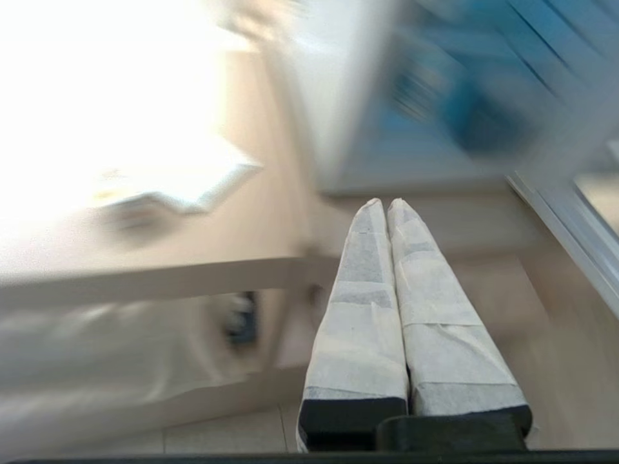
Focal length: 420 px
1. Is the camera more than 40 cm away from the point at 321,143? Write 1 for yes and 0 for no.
1
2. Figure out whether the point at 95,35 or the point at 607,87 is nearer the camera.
point at 607,87
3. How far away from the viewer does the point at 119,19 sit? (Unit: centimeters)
77.9
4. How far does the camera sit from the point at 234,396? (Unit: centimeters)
103.5
